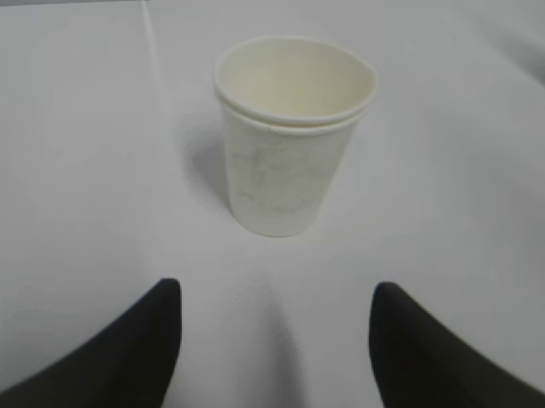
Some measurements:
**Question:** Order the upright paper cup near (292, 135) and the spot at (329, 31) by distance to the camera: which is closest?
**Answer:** Pretty sure it's the upright paper cup near (292, 135).

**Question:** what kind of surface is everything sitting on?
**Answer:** it's a plain, smooth white or light grey surface, like a tabletop.

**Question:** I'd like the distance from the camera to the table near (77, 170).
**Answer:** Around 9.6 inches.

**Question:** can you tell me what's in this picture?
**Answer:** a whitish cup stands upright on a pale, smooth surface, with two dark gripper fingers reaching in from the bottom of the view.

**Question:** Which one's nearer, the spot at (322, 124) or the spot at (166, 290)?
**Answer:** Closer: the spot at (166, 290)

